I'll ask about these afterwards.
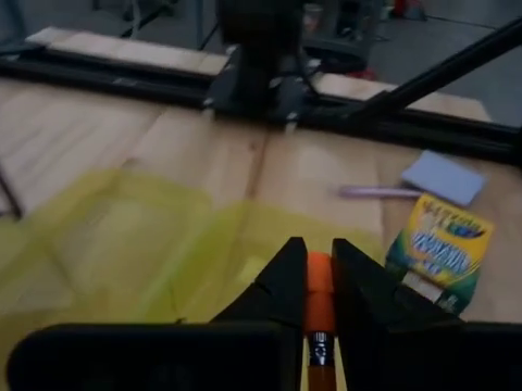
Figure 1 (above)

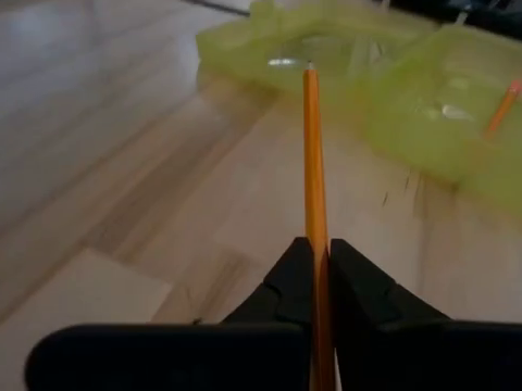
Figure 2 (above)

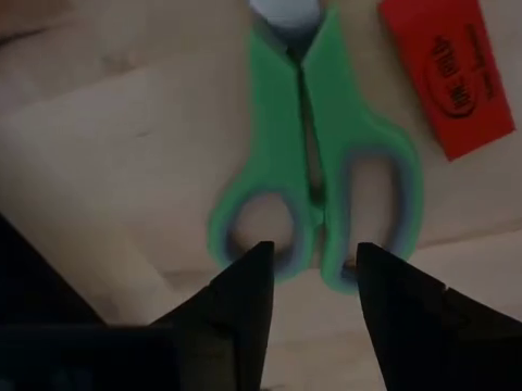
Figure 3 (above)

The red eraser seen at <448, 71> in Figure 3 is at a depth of 95 mm.
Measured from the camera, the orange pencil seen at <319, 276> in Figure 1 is 96 mm away.
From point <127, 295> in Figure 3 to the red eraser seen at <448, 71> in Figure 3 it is 158 mm.
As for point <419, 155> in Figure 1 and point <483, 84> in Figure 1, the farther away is point <483, 84> in Figure 1.
